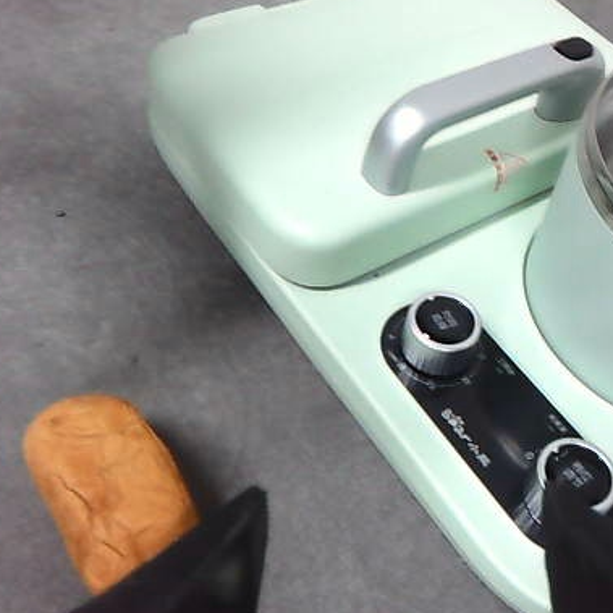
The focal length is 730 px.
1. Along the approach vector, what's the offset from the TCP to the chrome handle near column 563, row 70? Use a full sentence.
Along the gripper's pointing direction, the chrome handle near column 563, row 70 lies ahead of the fingertips by 0.268 metres.
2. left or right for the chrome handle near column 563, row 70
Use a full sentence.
With the gripper as reference, the chrome handle near column 563, row 70 sits to the right.
